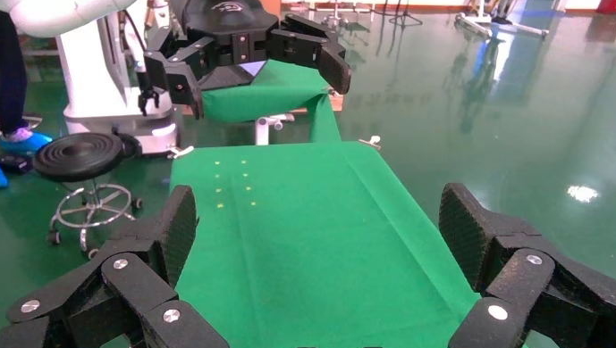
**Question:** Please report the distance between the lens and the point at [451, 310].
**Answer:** Approx. 0.66 metres.

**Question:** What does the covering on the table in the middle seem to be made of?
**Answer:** It seems to be made of fabric.

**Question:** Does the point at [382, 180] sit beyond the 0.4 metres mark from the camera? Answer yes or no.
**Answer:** Yes.

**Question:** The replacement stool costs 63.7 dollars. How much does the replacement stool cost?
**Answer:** The replacement stool costs 63.7 dollars.

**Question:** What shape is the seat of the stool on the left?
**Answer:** The stool's seat is round.

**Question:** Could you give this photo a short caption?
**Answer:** Robot grippers around a green-covered table

